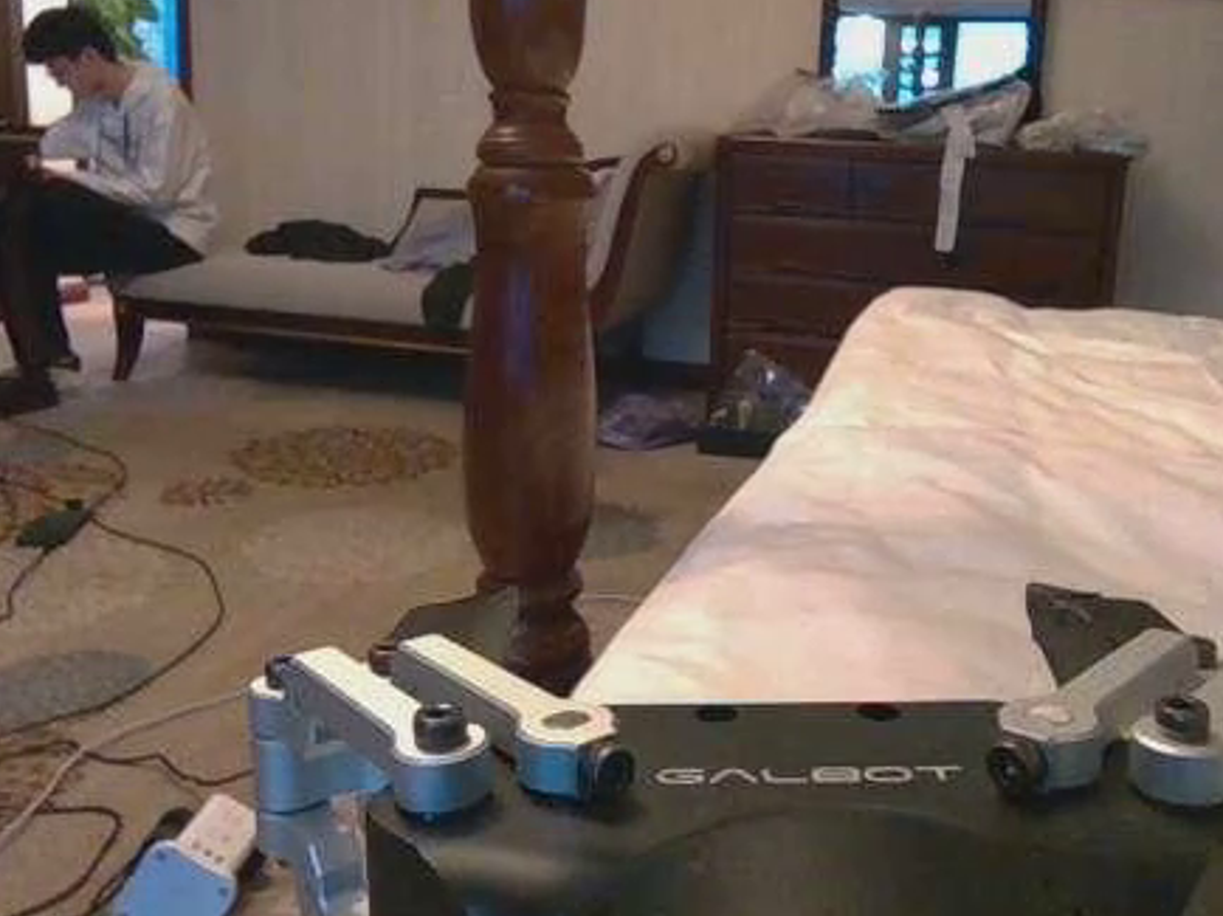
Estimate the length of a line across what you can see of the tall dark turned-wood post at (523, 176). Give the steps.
Real span ≈ 7.7 cm
Opposite edges: (474, 176), (587, 176)
Apparent span = 587 − 474 = 113 px
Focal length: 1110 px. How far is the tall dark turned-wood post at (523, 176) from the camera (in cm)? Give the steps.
Distance = focal length × real span / apparent span = 1110 × 7.7 / 113 = 75.6 cm
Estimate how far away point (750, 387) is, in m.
3.311
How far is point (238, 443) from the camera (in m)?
2.951
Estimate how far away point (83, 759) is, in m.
1.492
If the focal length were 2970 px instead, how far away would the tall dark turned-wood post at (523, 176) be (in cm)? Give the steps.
Distance = focal length × real span / apparent span = 2970 × 7.7 / 113 = 202.4 cm
